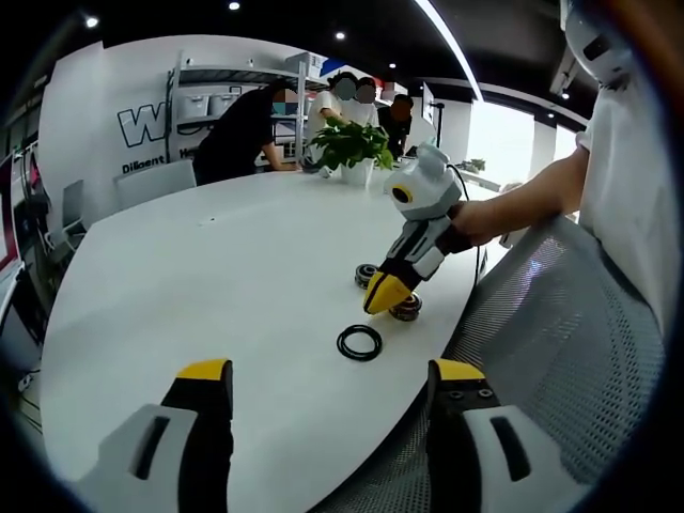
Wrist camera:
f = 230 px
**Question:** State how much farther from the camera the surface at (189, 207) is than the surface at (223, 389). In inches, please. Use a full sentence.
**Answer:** The surface at (189, 207) sits deeper in the scene than the surface at (223, 389), by 22.1 inches.

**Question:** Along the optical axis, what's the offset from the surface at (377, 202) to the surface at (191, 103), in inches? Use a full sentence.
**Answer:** Along the depth axis, the surface at (191, 103) lies beyond the surface at (377, 202) by 25.4 inches.

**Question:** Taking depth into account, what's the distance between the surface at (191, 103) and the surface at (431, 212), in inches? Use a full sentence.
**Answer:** A string stretched from the surface at (191, 103) to the surface at (431, 212) would measure 90.6 inches.

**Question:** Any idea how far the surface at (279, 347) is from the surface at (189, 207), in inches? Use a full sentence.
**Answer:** In the real scene, the surface at (279, 347) and the surface at (189, 207) are separated by 26.0 inches, point to point.

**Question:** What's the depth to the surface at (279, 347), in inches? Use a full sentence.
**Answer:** In this image, the depth of the surface at (279, 347) is roughly 8.8 inches.

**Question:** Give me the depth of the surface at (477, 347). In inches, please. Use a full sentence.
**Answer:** From the look of it, the surface at (477, 347) is 8.7 inches from the camera.

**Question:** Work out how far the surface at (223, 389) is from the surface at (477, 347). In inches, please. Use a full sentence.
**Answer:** The segment joining the surface at (223, 389) and the surface at (477, 347) has a length of 10.5 inches.

